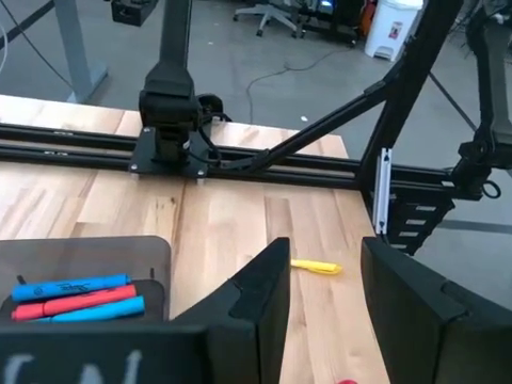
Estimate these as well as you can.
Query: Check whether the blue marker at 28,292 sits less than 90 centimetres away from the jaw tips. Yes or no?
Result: Yes
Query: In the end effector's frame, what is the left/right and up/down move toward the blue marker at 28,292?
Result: Left 31.6 centimetres, then down 18.1 centimetres
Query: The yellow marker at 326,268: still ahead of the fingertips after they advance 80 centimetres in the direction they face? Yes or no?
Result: No
